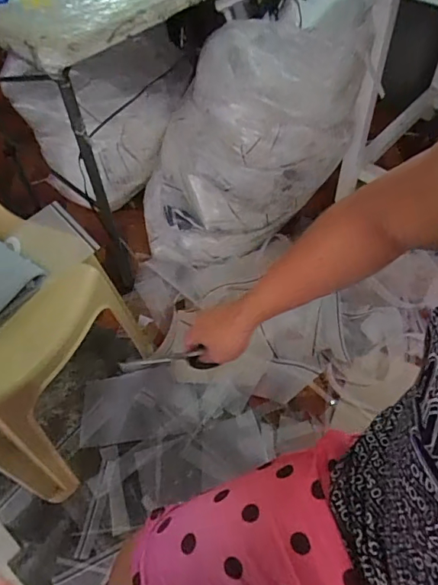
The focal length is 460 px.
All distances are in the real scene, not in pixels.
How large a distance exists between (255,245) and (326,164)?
1.061 feet

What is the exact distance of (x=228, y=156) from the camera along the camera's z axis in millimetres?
1096

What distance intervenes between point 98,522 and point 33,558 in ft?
0.448

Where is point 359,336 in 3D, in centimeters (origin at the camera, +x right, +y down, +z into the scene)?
(37.5, 11.6, 121.2)

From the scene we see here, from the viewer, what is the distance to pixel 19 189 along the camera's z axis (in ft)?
5.177

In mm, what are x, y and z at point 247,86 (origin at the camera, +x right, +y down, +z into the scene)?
(61, -442, 958)

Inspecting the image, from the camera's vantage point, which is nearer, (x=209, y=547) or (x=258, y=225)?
(x=209, y=547)

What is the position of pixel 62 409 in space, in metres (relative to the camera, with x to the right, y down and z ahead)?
(-0.386, 0.289, 1.168)

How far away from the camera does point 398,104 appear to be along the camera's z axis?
145.5 cm

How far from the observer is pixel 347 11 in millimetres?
991

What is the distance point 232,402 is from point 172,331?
0.778 ft

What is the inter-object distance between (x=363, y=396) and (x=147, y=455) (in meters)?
0.533

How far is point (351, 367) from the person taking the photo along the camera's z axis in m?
1.151

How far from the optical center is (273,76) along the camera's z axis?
0.926 m

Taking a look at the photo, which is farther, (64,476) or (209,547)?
(64,476)

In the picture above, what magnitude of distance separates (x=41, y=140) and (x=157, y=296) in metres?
0.596

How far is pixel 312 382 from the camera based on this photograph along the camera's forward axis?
1.128 metres

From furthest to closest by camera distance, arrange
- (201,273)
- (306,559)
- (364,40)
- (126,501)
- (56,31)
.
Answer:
1. (201,273)
2. (126,501)
3. (364,40)
4. (56,31)
5. (306,559)

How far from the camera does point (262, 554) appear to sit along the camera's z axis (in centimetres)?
46.4

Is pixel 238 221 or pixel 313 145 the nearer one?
pixel 313 145

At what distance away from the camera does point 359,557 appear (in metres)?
0.431

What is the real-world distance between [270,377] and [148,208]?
60.9cm

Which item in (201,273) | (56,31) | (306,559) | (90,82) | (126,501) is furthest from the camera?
(201,273)
